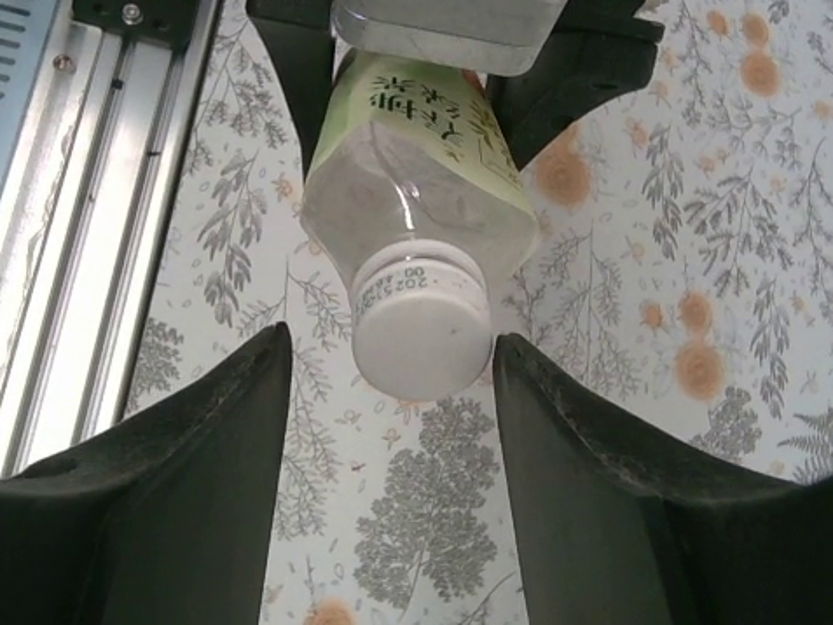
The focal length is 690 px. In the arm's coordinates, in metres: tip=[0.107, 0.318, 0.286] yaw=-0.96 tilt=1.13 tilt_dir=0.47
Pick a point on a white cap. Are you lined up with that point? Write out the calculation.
White cap: pixel (425, 318)
Spot straight below the gripper: (391, 347)
Error right in the image ≈ 0.003 m
Error up in the image ≈ 0.005 m
Image right, in the arm's axes = (cos(yaw), sin(yaw)) = (cos(-0.96), sin(-0.96)) = (0.574, -0.819)
Image up, in the arm's axes = (-sin(yaw), cos(yaw)) = (0.819, 0.574)
Move = error right · image right + error up · image up = 0.003 · (0.574, -0.819) + 0.005 · (0.819, 0.574) = (0.006, 0.000) m
Goal = tip + move = (0.107, 0.318) + (0.006, 0.000) = (0.113, 0.318) m
Length of the move = √(0.006² + 0.000²) = 0.006 m
Lined up (within 0.02 m)? 0.006 < 0.02, so yes
